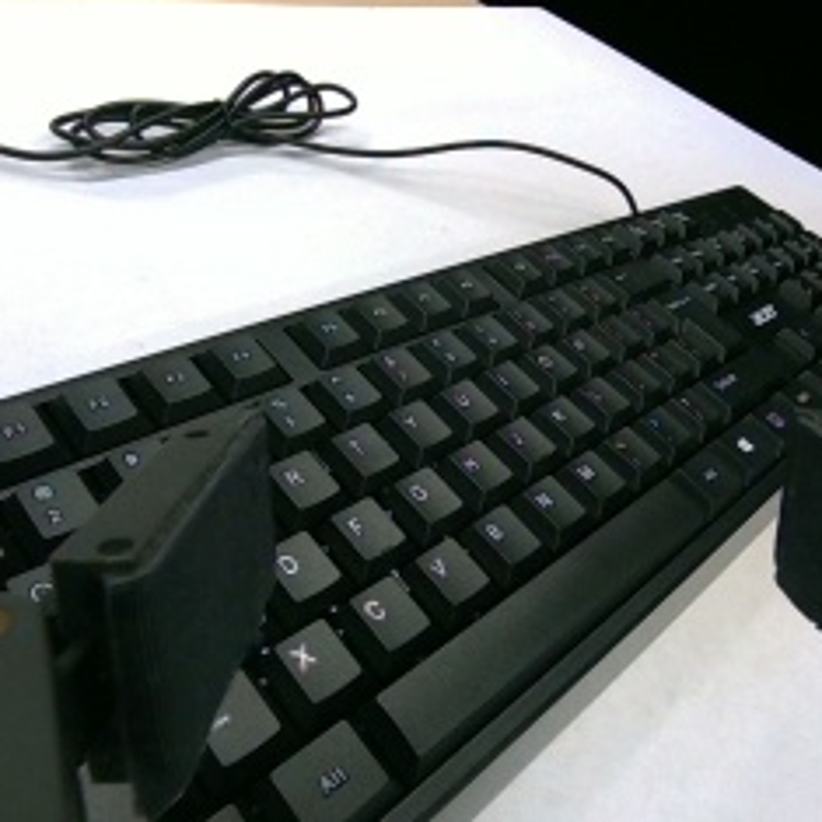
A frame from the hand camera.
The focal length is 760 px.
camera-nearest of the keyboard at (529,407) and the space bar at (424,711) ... the space bar
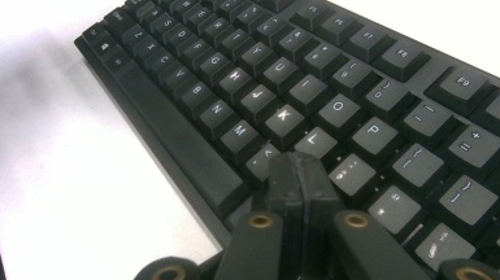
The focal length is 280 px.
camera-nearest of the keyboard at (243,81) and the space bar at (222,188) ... the space bar
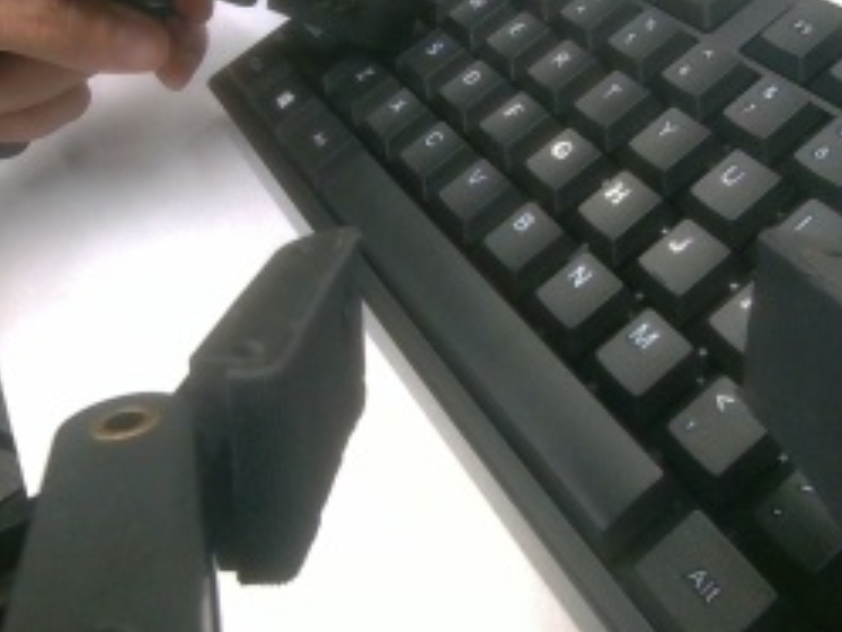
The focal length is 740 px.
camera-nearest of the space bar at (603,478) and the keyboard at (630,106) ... the space bar
